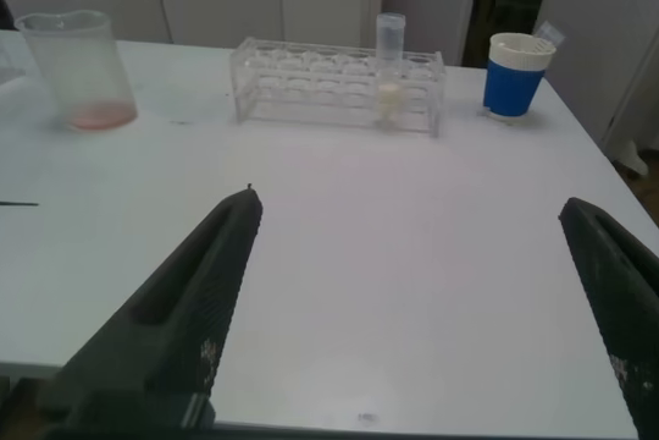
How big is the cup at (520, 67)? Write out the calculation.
Real size ≈ 10.5 cm
Edge pixels: (514, 120), (524, 34)
Apparent size = sqrt((524 - 514)^2 + (120 - 34)^2) = 87 px
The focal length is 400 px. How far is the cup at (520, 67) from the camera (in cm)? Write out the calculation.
Depth = focal length * real size / apparent size = 400 * 10.5 / 87 = 48.3 cm
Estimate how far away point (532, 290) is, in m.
0.30
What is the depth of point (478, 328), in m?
0.27
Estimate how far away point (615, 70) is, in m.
1.42
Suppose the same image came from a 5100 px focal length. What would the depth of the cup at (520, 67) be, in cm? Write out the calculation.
Depth = focal length * real size / apparent size = 5100 * 10.5 / 87 = 615.5 cm
